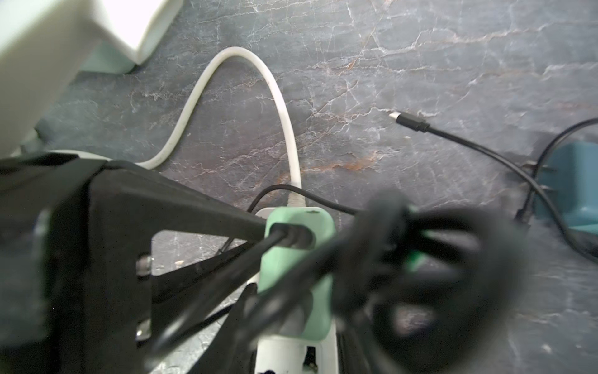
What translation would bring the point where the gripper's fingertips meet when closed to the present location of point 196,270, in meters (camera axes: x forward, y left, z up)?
(0.003, 0.046, 0.012)

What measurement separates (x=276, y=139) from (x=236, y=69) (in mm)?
88

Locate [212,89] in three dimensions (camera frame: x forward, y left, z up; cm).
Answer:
(20.8, 8.1, 8.5)

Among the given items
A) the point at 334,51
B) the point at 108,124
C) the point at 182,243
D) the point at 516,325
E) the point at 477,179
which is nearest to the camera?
the point at 516,325

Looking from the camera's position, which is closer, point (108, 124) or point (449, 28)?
point (449, 28)

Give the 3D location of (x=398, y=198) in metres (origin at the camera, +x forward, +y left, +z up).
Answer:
(0.149, -0.074, -0.011)

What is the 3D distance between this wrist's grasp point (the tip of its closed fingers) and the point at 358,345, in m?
0.04

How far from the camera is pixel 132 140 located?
20.6cm

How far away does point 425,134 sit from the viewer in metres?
0.16

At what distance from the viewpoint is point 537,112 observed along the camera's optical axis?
150mm

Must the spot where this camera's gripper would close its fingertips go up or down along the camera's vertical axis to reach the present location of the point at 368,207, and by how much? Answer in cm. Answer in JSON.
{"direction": "up", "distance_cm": 3.3}

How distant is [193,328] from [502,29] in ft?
0.95

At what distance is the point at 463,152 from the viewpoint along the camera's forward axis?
0.493 feet

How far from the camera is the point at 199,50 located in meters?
0.23

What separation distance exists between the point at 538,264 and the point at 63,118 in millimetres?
431

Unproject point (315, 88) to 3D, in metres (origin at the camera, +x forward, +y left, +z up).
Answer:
(0.188, -0.019, 0.078)

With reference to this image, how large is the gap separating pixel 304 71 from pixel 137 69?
19.2 centimetres

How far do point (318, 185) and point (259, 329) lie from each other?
0.10m

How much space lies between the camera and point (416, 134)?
0.525 ft

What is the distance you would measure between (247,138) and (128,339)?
0.14 metres

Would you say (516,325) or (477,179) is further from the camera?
(477,179)

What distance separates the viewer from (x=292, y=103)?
0.614 feet

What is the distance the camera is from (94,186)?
0.181 ft

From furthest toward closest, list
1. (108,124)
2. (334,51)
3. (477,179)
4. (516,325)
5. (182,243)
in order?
(108,124)
(334,51)
(182,243)
(477,179)
(516,325)

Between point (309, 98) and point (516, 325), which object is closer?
point (516, 325)

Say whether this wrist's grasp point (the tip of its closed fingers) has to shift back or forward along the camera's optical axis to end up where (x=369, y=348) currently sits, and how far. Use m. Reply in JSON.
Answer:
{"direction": "back", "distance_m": 0.035}

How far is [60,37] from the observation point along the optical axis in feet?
0.18
